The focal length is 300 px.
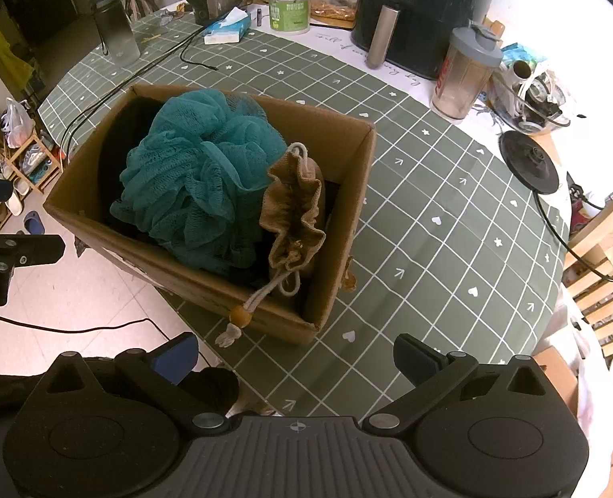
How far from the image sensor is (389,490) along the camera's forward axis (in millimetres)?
38

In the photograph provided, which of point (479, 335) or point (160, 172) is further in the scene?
point (479, 335)

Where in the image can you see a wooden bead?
(239, 316)

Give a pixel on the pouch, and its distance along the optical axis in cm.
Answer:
[297,210], 16.2 cm

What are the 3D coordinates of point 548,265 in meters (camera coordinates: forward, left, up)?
(0.350, -0.373, -0.020)

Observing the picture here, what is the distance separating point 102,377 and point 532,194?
1.901 feet

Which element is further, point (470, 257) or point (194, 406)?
point (470, 257)

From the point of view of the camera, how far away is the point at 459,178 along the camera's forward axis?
0.399 meters

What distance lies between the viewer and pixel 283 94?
1.487ft

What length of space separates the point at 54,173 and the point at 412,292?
70.76 inches

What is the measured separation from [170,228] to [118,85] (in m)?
0.564

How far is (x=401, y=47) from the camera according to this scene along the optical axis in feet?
1.502

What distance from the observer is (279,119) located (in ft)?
0.770

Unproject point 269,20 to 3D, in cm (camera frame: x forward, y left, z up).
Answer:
(59.3, 8.8, 58.3)

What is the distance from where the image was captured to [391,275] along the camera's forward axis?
0.336 m

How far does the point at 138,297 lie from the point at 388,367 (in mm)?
1039

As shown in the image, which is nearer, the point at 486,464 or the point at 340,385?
the point at 486,464

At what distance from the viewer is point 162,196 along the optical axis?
166 mm

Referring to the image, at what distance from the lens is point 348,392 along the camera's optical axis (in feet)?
0.925
